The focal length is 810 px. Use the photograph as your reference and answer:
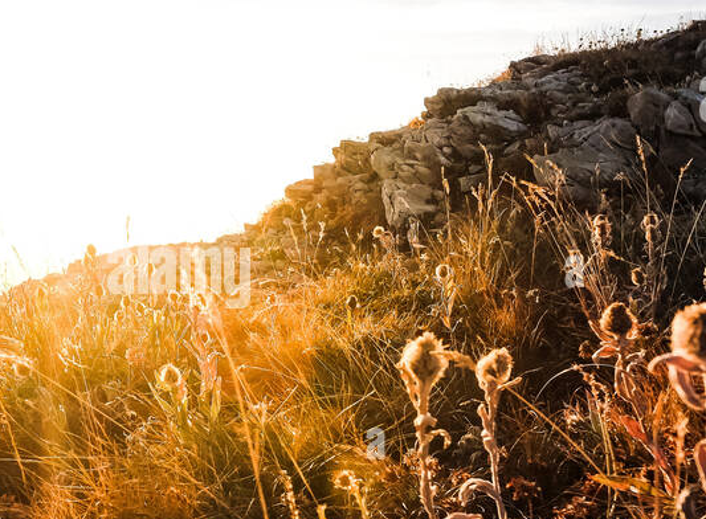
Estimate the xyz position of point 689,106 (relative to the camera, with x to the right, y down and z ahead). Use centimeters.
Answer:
(283, -129, 810)

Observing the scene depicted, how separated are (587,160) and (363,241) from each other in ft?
6.68

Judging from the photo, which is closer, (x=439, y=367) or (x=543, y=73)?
(x=439, y=367)

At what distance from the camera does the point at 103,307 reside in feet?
15.3

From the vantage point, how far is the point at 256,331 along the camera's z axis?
455 centimetres

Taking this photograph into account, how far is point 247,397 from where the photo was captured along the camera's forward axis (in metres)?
2.55

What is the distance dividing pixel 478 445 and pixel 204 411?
41.9 inches

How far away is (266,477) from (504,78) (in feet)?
31.1

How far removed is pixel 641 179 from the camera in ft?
23.1

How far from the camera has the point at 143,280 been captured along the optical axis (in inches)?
210

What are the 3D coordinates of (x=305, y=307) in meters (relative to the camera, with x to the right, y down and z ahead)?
(-0.30, 0.29, 4.85)

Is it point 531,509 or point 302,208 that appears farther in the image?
point 302,208

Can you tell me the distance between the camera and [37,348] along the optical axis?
4242mm

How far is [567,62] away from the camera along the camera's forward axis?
1154cm

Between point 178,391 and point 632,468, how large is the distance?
5.28ft

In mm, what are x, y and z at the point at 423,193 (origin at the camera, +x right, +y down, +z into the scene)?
(590, -586, 8003)

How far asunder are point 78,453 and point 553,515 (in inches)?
71.1

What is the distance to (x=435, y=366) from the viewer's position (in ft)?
6.24

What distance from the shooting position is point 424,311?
4695 mm

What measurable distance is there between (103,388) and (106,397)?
56 mm

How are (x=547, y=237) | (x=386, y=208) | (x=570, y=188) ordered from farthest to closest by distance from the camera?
1. (x=386, y=208)
2. (x=570, y=188)
3. (x=547, y=237)

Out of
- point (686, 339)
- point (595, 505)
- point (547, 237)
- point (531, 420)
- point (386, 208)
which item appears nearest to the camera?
point (686, 339)

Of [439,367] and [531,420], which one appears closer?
[439,367]
